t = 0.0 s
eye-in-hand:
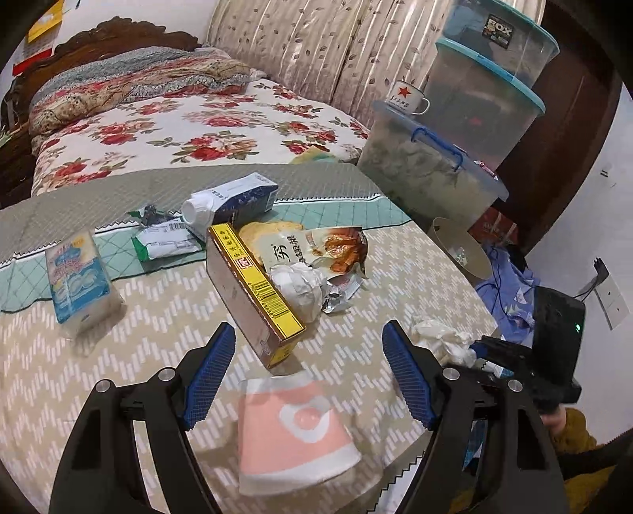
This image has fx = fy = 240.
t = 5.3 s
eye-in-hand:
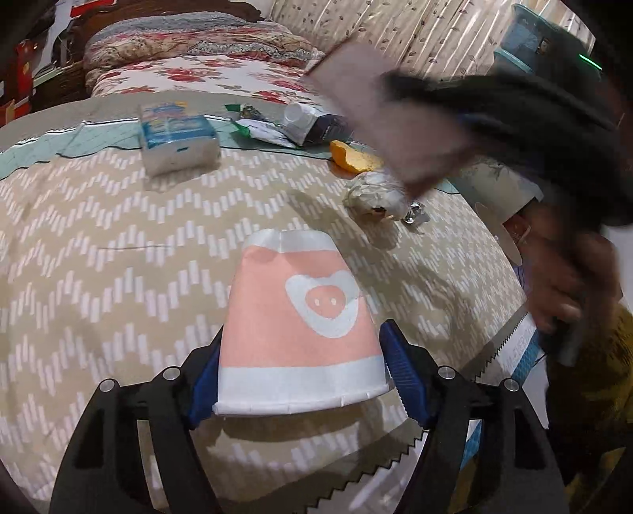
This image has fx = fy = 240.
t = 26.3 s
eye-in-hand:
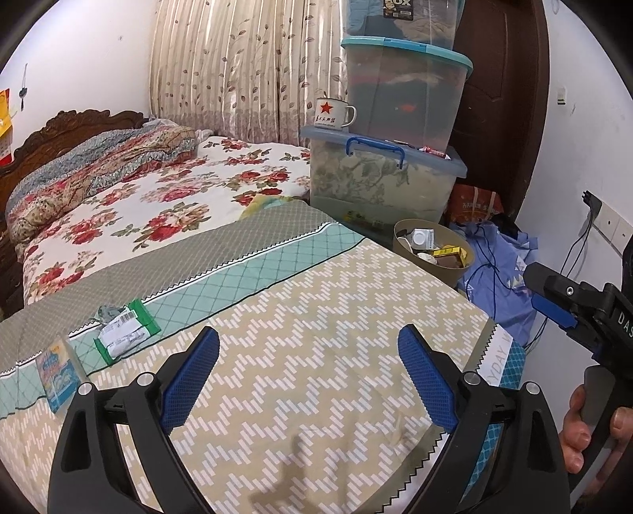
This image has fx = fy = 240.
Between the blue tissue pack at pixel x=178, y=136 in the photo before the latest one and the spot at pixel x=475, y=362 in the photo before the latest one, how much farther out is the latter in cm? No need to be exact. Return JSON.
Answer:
{"answer_cm": 4}
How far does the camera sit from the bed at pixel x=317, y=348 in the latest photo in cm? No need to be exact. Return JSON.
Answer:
{"answer_cm": 27}
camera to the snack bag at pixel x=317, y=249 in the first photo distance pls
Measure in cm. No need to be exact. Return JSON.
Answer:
{"answer_cm": 27}
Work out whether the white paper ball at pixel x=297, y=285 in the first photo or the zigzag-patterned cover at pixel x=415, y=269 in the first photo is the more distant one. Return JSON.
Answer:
{"answer": "zigzag-patterned cover"}
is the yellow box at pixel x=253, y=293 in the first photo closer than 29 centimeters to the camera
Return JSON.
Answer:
{"answer": true}
